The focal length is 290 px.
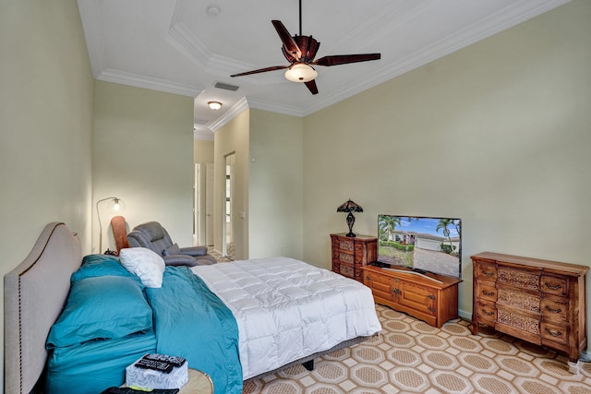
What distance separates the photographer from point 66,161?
221cm

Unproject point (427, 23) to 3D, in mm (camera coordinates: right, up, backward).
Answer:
(1386, 1829, -3082)

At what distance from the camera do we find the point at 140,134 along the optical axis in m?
4.42

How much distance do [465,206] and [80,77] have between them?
4224 mm

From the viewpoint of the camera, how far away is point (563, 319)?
2.33 m

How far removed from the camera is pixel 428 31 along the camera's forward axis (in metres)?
3.23

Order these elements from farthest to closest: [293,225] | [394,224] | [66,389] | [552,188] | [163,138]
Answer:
[293,225]
[163,138]
[394,224]
[552,188]
[66,389]

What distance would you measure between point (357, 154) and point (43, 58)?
391 centimetres

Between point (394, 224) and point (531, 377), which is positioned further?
point (394, 224)

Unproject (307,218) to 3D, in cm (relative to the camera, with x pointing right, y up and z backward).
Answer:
(23, -43, -586)

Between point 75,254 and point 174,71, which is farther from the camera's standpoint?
point 174,71

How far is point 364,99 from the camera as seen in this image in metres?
4.57

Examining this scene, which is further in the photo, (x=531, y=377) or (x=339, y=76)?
(x=339, y=76)

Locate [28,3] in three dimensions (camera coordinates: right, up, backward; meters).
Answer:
(-1.17, 0.85, -1.28)

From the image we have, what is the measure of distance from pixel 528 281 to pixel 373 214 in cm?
211

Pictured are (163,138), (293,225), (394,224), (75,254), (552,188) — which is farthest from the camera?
(293,225)

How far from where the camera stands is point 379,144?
4.30 m

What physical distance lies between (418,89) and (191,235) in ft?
13.1

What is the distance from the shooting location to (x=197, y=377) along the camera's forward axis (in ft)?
4.62

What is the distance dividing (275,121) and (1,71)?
4.83 m

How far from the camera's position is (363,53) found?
3.67 meters

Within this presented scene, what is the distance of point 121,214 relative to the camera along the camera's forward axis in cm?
428

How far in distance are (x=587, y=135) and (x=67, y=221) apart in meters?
4.34
